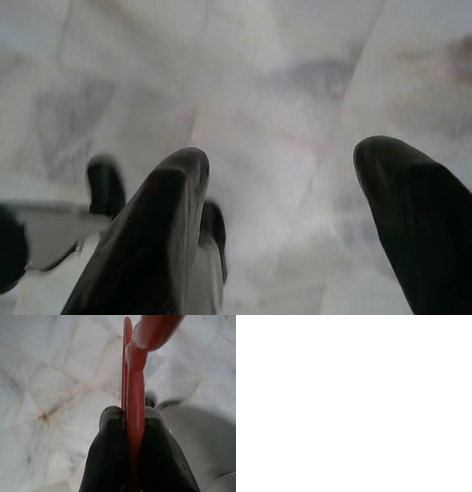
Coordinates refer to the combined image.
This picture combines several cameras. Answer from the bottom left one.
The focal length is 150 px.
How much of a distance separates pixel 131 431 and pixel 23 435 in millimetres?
755

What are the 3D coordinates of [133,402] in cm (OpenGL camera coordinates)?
(0.6, 0.0, -6.7)

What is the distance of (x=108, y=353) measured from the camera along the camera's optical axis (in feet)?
2.028

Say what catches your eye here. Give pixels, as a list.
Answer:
- red plastic hanger (134, 389)

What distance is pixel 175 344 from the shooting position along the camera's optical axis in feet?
1.992

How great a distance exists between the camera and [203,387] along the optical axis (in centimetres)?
61.5

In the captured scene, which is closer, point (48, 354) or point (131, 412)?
point (131, 412)

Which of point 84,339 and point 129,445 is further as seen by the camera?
point 84,339

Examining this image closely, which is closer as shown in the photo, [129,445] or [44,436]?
[129,445]

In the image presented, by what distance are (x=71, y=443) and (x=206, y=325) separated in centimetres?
74.6

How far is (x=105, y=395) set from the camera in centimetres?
63.1

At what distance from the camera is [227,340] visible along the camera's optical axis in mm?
597

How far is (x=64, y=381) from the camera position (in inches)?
25.07

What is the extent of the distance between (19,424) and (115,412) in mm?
742

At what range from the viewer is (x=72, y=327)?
620 mm

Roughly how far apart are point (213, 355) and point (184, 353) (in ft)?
0.376

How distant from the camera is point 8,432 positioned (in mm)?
671

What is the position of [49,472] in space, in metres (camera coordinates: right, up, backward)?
(-0.318, -0.312, -0.677)
